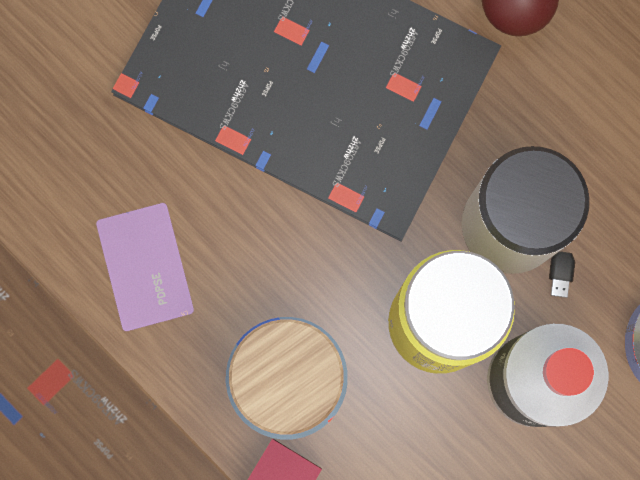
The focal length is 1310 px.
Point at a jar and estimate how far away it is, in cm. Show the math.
Pixel: (451, 312)
Edges: (428, 257), (471, 364)
Apparent size = √((471 - 428)² + (364 - 257)²) = 115 px
Physical size ≈ 7.5 cm
Distance from the camera = focal length · physical size / apparent size = 1310 · 7.5 / 115 = 85.4 cm
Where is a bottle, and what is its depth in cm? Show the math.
Pixel: (548, 377)
Edges: (547, 325), (547, 426)
Apparent size = 426 - 325 = 101 px
Physical size ≈ 6.6 cm
Distance from the camera = focal length · physical size / apparent size = 1310 · 6.6 / 101 = 85.6 cm
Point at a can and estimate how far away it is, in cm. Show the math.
Pixel: (525, 209)
Edges: (481, 179), (572, 240)
Apparent size = √((572 - 481)² + (240 - 179)²) = 110 px
Physical size ≈ 7.3 cm
Distance from the camera = focal length · physical size / apparent size = 1310 · 7.3 / 110 = 86.9 cm
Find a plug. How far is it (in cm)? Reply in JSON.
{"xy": [561, 273], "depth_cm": 96.2}
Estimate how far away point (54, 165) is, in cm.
98.1
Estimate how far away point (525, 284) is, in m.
0.970
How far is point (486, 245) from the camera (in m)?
0.906
